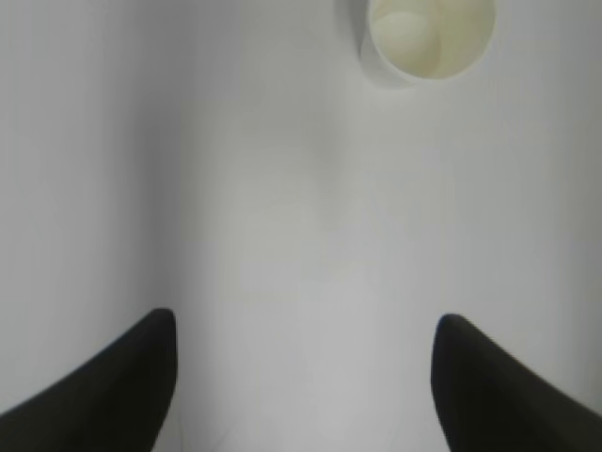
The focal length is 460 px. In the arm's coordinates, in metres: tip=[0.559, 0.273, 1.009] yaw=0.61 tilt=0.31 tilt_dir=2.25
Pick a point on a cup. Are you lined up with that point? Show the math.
Cup: pixel (419, 41)
Where the gripper would land: (312, 235)
Offset right in the image: about 0.078 m
Offset up in the image: about 0.146 m
Image right, in the arm's axes = (cos(yaw), sin(yaw)) = (cos(0.61), sin(0.61)) = (0.820, 0.573)
Image up, in the arm's axes = (-sin(yaw), cos(yaw)) = (-0.573, 0.820)
Move = offset right * image right + offset up * image up = 0.078 * (0.820, 0.573) + 0.146 * (-0.573, 0.820) = (-0.020, 0.164) m
Target = tip + move = (0.559, 0.273) + (-0.020, 0.164) = (0.539, 0.437) m
Length of the move = sqrt((-0.020)^2 + 0.164^2) = 0.165 m
Lined up (within 0.02 m)? 0.165 >= 0.02, so no
